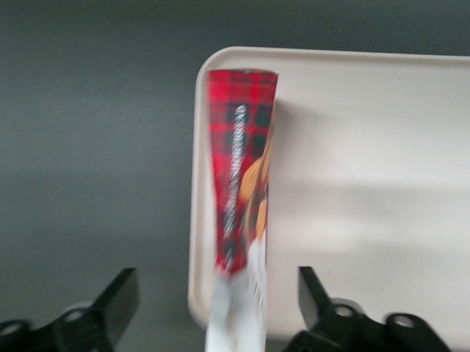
How much should the claw move across and up or down to aim at the red cookie box located at (242, 175), in centimetres? Just the number. Use signs: + is right and up.
[1.5, 5.4]
In the approach direction, what's the distance between the fingertips and the red cookie box located at (242, 175), in centimetres? Just the number.
0.8
